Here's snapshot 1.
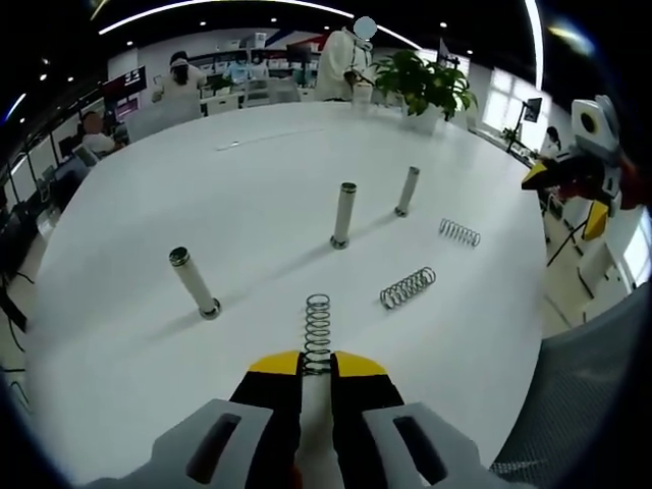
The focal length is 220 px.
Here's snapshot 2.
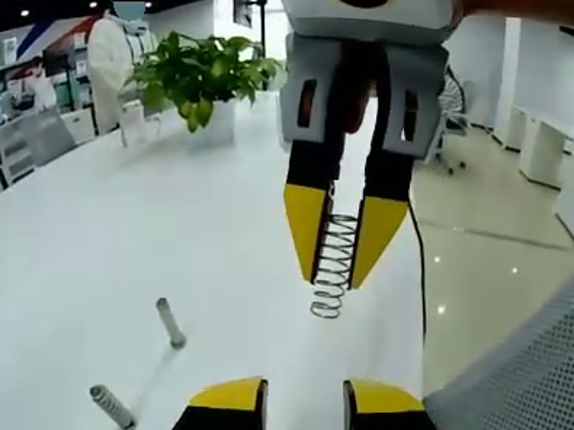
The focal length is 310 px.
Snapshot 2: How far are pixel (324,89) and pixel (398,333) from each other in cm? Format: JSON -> {"answer_cm": 23.7}
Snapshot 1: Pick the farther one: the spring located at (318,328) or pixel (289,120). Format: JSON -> {"answer": "pixel (289,120)"}
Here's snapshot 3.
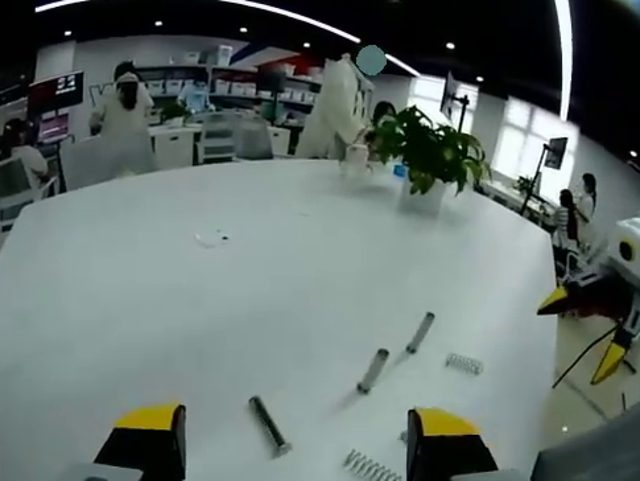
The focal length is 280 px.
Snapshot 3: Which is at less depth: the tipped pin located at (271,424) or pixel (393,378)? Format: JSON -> {"answer": "tipped pin located at (271,424)"}
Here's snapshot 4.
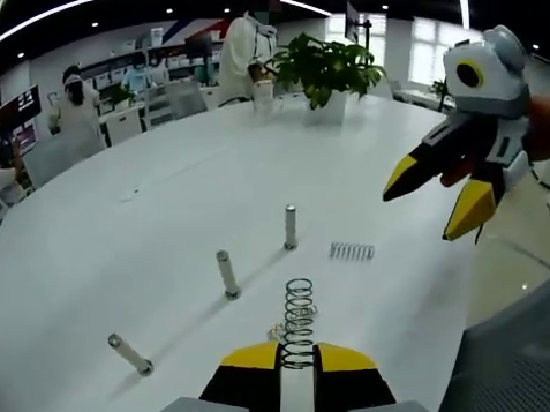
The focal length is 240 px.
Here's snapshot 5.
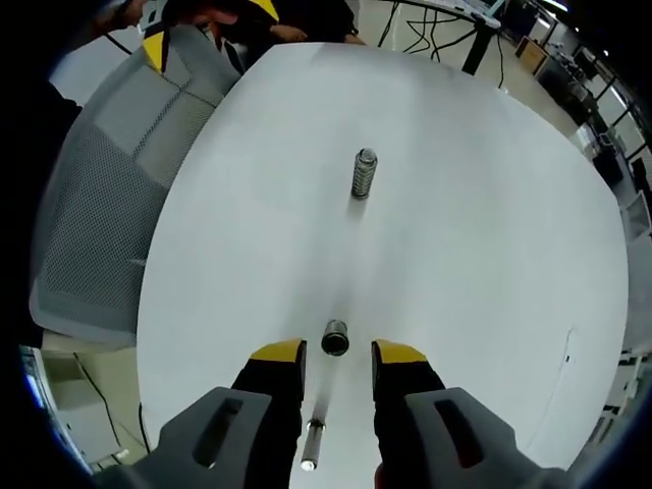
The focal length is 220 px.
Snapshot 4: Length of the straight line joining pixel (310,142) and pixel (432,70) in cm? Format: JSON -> {"answer_cm": 527.5}
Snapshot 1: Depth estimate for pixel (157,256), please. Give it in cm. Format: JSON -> {"answer_cm": 16.6}
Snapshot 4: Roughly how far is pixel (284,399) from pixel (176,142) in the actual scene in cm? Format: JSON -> {"answer_cm": 76.1}
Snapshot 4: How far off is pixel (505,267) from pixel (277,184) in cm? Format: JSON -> {"answer_cm": 185.2}
